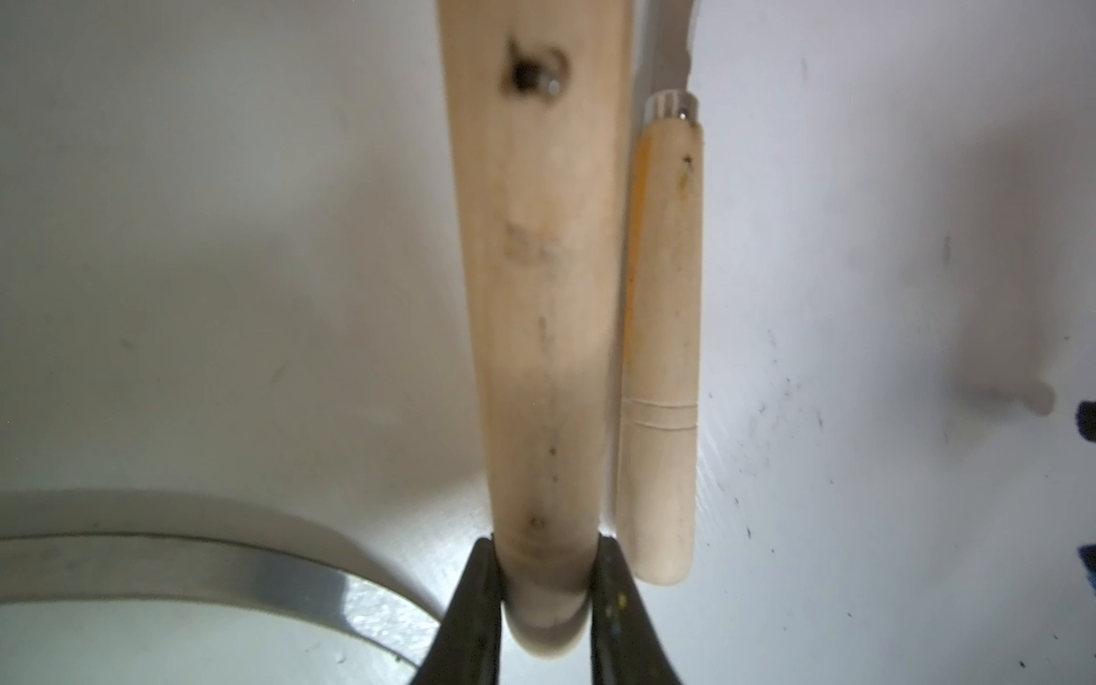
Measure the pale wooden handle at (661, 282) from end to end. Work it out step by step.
Physical size ≈ 13.1 cm
Edges: (654, 582), (665, 119)
Apparent size = √((665 - 654)² + (582 - 119)²) = 463 px
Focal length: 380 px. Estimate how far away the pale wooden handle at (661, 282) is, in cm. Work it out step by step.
Depth = focal length × physical size / apparent size = 380 × 13.1 / 463 = 10.8 cm
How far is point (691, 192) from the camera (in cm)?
11.4
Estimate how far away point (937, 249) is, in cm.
17.0
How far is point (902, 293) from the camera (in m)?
0.166
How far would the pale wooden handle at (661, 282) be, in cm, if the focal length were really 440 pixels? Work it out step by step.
Depth = focal length × physical size / apparent size = 440 × 13.1 / 463 = 12.4 cm
